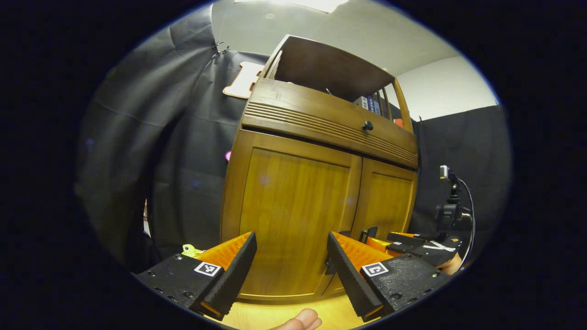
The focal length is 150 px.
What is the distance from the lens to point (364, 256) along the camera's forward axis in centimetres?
8.4

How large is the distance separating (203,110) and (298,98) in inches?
22.18

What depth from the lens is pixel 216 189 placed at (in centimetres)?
59.4

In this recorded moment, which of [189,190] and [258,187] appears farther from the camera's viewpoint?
[189,190]

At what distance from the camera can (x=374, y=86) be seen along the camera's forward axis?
0.607 m

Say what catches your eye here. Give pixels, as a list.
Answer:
- table (330, 311)

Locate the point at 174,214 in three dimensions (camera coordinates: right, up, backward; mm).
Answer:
(-555, -247, -485)

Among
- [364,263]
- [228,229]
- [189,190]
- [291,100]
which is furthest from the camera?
[189,190]

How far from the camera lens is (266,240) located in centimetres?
24.4

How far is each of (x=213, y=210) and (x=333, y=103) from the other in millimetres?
671

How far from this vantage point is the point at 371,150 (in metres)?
0.318

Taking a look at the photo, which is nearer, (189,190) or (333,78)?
(189,190)

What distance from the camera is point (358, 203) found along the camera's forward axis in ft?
0.974

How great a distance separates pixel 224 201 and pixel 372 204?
0.320 m

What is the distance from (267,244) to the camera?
24.4 centimetres

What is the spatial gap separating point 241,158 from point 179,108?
19.95 inches

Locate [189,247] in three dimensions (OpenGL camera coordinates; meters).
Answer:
(-0.312, -0.274, -0.294)

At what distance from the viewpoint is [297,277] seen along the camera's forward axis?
0.827 ft
